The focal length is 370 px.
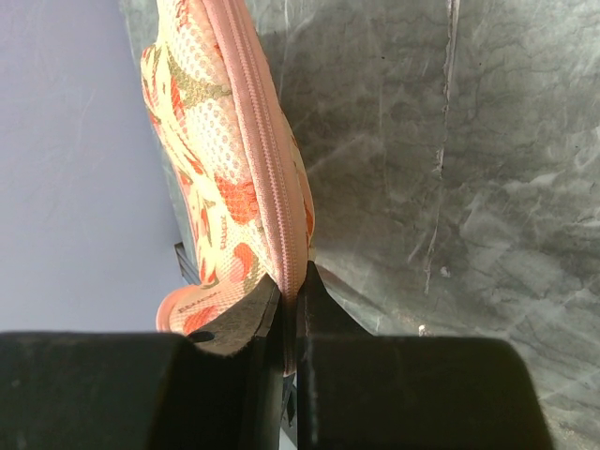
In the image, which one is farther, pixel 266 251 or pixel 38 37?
pixel 38 37

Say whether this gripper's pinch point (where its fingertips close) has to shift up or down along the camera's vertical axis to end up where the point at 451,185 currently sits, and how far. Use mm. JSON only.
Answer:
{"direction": "up", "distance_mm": 35}

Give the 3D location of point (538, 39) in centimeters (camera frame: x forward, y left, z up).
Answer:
(11.3, -7.2, 5.7)

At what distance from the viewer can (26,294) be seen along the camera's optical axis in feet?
1.895

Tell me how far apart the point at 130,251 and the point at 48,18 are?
1.200 ft

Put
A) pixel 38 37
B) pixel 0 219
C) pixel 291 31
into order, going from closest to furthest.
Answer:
pixel 291 31, pixel 38 37, pixel 0 219

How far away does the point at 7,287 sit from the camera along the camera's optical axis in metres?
0.558

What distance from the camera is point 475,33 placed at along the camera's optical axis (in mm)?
128

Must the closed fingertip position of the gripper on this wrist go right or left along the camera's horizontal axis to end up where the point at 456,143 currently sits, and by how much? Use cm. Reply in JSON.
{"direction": "right", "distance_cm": 6.6}

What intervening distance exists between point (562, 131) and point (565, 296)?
6.0 centimetres

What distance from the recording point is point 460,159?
15.0cm

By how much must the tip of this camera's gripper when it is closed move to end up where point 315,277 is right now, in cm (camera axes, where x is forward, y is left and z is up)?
(-2.9, -0.8, 0.1)

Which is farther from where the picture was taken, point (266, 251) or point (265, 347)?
point (266, 251)

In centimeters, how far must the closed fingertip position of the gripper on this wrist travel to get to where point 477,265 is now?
8.1

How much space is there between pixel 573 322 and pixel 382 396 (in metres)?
0.141

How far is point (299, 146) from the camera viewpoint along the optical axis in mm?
243

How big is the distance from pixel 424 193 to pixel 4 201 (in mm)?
596

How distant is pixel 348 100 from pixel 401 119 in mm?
36

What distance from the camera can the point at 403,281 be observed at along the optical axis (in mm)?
204

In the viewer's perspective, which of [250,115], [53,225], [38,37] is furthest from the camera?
[53,225]

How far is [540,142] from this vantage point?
0.123 meters

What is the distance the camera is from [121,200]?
0.612 meters

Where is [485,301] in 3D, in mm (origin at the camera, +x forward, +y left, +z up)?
(164, -79, -35)

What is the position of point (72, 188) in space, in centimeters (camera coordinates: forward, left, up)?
(56.3, 36.2, 5.3)

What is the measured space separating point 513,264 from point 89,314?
2.309ft

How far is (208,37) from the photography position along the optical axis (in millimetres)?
106

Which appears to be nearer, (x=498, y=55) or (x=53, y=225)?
(x=498, y=55)
